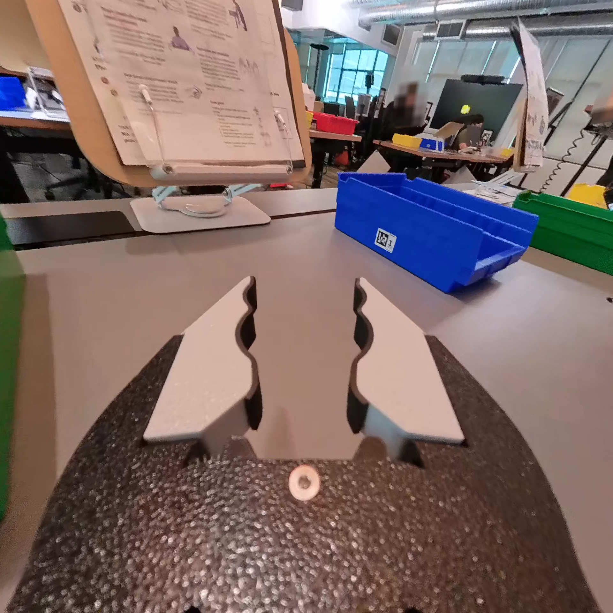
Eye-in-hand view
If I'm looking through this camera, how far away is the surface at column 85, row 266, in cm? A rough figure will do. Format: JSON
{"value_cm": 31}
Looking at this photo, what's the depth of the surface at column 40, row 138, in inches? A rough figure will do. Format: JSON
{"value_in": 44}
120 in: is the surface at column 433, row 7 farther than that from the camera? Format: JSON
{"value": true}
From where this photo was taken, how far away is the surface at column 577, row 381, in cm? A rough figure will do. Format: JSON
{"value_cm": 28}
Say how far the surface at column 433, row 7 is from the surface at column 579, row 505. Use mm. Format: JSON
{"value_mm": 7966}
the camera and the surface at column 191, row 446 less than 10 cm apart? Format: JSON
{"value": true}
